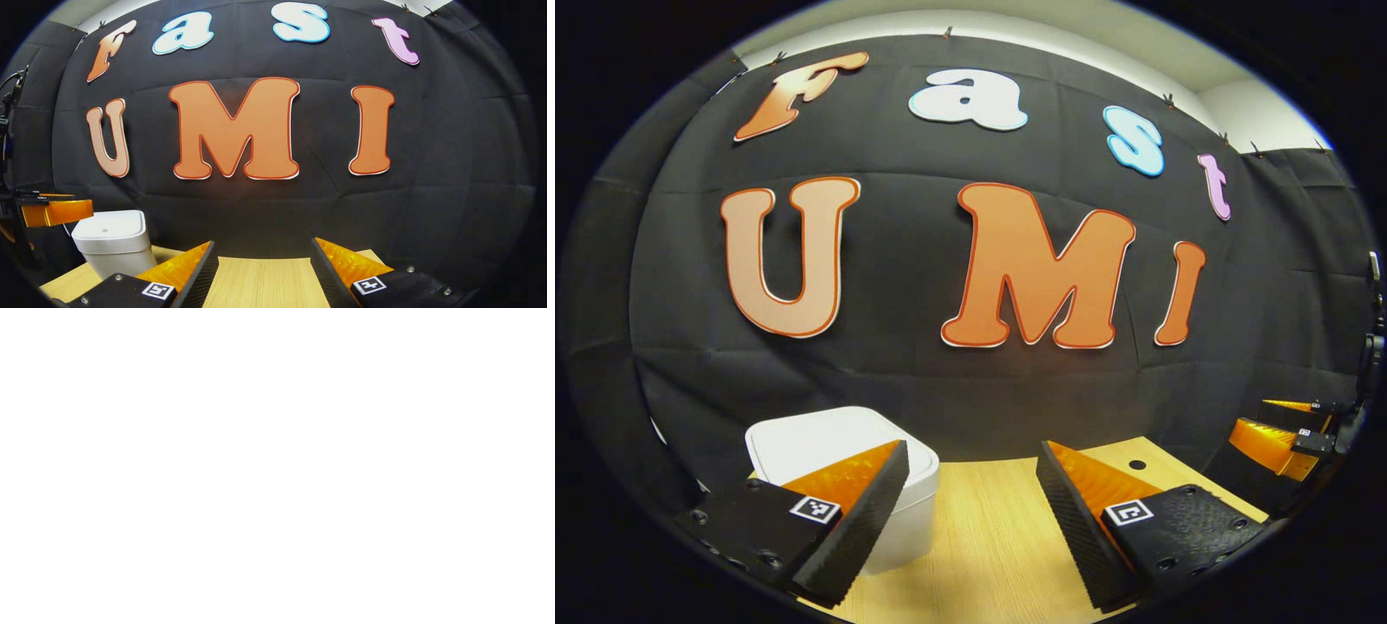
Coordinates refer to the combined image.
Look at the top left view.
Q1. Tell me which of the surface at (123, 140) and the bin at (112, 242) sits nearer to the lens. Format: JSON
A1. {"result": "bin at (112, 242)"}

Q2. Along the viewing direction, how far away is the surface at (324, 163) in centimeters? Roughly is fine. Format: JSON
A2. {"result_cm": 53}

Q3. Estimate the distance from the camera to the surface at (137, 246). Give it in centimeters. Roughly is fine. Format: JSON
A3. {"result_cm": 29}

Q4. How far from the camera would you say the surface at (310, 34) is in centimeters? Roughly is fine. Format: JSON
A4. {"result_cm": 48}

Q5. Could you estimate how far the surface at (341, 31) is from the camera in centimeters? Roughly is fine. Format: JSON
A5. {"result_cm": 47}

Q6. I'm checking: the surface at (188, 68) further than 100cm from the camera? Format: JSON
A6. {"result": false}

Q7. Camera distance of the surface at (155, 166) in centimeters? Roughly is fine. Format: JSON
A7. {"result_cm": 54}

